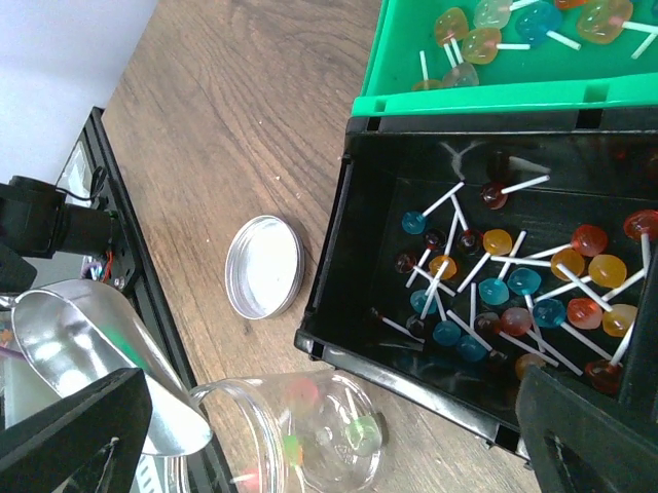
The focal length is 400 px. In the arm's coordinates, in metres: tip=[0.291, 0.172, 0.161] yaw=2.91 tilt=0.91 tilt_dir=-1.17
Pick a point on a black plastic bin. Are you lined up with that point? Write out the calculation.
Black plastic bin: at (599, 153)
Where the gripper would land, going straight down: (492, 371)
Error right in the picture ~ 0.058 m
Error up in the picture ~ 0.080 m
Picture right, in the arm's axes = (cos(yaw), sin(yaw)) = (cos(2.91), sin(2.91)) = (-0.973, 0.230)
Picture up, in the arm's axes = (-sin(yaw), cos(yaw)) = (-0.230, -0.973)
Move = error right * picture right + error up * picture up = 0.058 * (-0.973, 0.230) + 0.080 * (-0.230, -0.973) = (-0.075, -0.065) m
New position = tip + move = (0.291, 0.172) + (-0.075, -0.065) = (0.216, 0.107) m
Length of the move = sqrt((-0.075)**2 + (-0.065)**2) = 0.099 m
Lined up (within 0.02 m)? 0.099 >= 0.02, so no
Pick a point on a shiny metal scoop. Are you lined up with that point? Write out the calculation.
Shiny metal scoop: at (78, 333)
Where the gripper would land, going straight down: (492, 371)
Error right in the picture ~ -0.170 m
Error up in the picture ~ 0.016 m
Picture right, in the arm's axes = (cos(yaw), sin(yaw)) = (cos(2.91), sin(2.91)) = (-0.973, 0.230)
Picture up, in the arm's axes = (-sin(yaw), cos(yaw)) = (-0.230, -0.973)
Move = error right * picture right + error up * picture up = -0.170 * (-0.973, 0.230) + 0.016 * (-0.230, -0.973) = (0.162, -0.055) m
New position = tip + move = (0.291, 0.172) + (0.162, -0.055) = (0.453, 0.117) m
Length of the move = sqrt(0.162**2 + (-0.055)**2) = 0.171 m
Lined up (within 0.02 m)? 0.171 >= 0.02, so no
